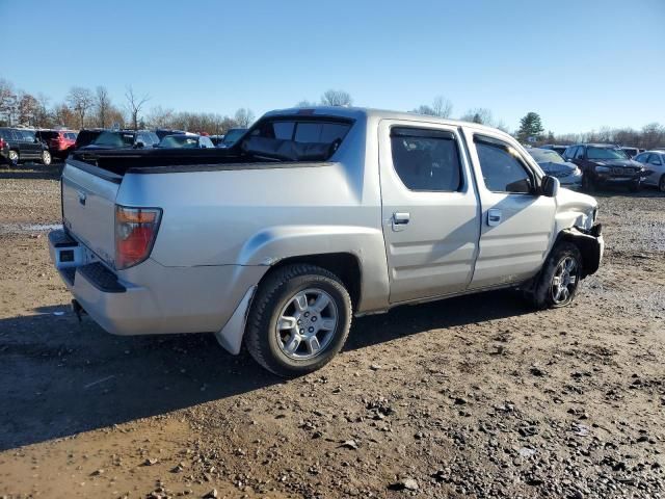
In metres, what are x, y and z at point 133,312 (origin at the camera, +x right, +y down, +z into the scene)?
(-1.17, 0.37, 3.28)

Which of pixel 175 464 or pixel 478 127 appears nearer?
pixel 175 464

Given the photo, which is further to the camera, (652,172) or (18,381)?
(652,172)

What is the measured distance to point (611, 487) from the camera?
2887mm

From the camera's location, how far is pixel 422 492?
277 centimetres

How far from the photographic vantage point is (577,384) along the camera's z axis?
4105 mm

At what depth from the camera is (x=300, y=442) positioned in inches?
125

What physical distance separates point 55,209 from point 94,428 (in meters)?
9.54

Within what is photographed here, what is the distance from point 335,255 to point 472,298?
2.76 metres

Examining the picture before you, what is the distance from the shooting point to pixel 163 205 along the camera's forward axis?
3.19m

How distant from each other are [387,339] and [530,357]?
1.19 m

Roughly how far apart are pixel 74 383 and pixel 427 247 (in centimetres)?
272

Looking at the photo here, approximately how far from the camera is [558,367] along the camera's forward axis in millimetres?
4391

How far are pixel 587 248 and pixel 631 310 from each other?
2.74 ft

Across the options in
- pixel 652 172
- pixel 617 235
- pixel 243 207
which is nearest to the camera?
pixel 243 207

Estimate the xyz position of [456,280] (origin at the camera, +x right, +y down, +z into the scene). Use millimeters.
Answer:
(1053, 260, 4707)

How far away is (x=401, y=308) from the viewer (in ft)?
18.5

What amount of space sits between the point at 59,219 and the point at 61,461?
27.7 ft

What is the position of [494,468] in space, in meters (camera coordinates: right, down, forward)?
(0.87, 1.18, 2.99)

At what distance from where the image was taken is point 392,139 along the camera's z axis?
4227mm

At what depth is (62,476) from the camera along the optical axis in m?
2.75

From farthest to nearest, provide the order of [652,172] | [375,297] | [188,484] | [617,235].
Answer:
[652,172]
[617,235]
[375,297]
[188,484]
